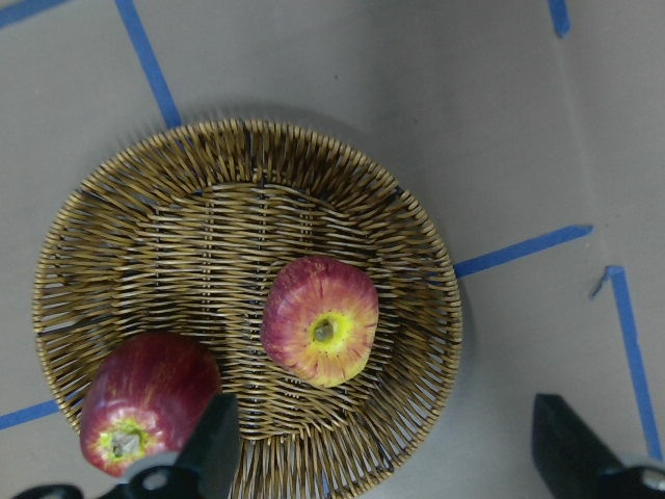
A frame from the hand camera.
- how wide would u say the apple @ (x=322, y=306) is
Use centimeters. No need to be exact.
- About 6 cm
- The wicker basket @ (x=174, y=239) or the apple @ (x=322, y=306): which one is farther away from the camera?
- The wicker basket
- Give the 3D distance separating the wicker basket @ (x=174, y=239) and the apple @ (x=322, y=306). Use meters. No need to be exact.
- About 0.11 m
